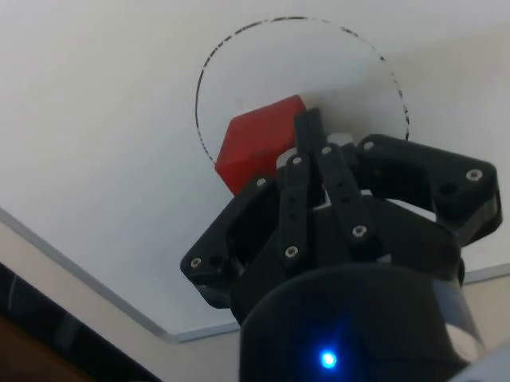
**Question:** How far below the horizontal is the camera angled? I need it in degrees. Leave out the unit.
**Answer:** 43

